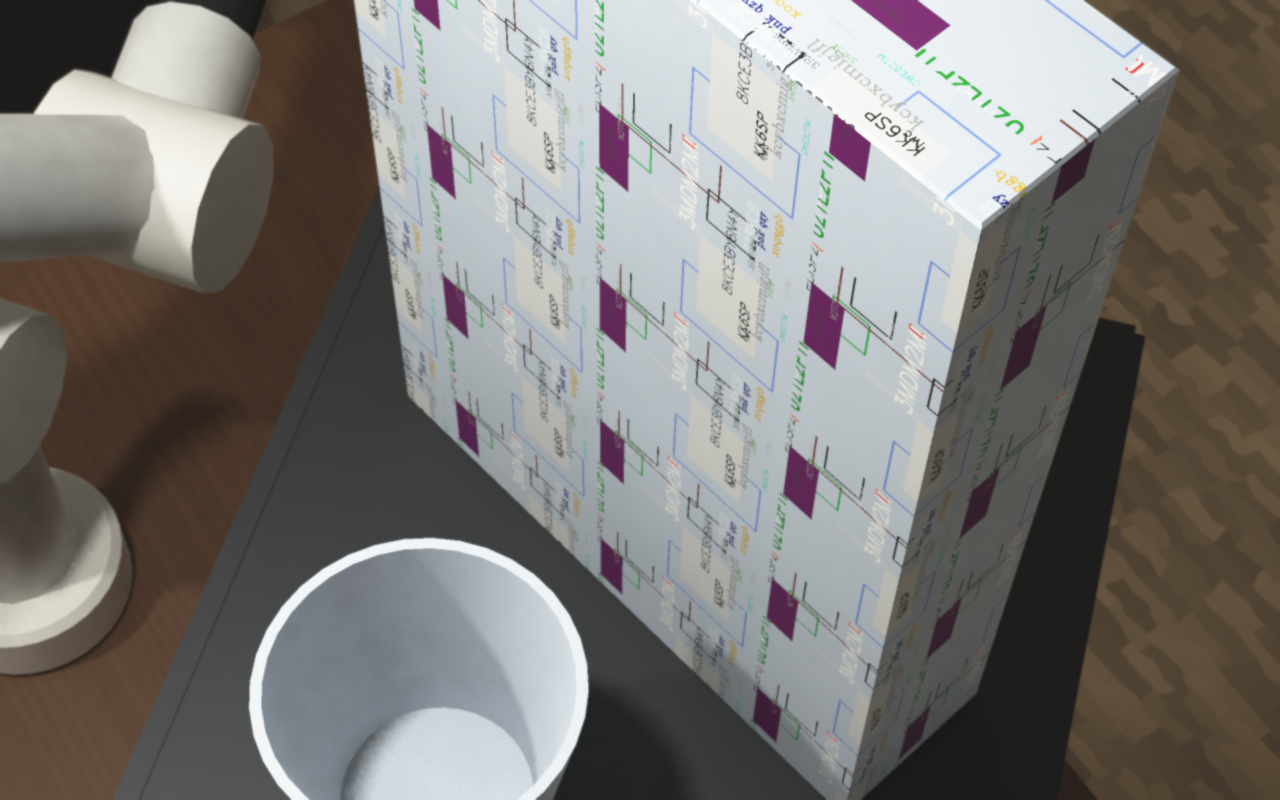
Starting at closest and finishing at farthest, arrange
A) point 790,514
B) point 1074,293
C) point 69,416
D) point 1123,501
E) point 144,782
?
point 1074,293 → point 790,514 → point 144,782 → point 69,416 → point 1123,501

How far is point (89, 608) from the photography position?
993mm

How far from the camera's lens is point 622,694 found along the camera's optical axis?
0.683 m

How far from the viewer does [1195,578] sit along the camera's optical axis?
76.17 inches

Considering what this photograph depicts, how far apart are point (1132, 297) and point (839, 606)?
1581 millimetres

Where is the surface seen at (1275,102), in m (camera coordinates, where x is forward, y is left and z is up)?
(2.223, -0.629, 0.295)

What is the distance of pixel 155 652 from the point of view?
1017 millimetres

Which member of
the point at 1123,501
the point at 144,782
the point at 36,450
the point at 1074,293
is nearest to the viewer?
the point at 1074,293

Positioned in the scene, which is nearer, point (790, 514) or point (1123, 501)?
point (790, 514)

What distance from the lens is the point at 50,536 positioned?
971 millimetres

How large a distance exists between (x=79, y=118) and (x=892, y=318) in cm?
47.1

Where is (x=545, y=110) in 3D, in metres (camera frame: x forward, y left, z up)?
(0.532, 0.022, 0.069)

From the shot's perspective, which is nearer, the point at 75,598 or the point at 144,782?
the point at 144,782

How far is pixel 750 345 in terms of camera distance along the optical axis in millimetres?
523

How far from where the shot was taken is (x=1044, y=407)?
1.740 ft

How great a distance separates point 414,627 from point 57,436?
48.6cm

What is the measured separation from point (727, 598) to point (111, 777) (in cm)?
45.2

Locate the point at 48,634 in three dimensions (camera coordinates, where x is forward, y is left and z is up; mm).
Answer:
(985, 260, -103)

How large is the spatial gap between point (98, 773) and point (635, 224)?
55.2cm

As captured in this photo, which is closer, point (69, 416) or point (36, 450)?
point (36, 450)

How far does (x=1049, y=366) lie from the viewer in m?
0.511

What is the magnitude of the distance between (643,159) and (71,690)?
23.22 inches

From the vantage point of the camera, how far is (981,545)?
1.877 feet
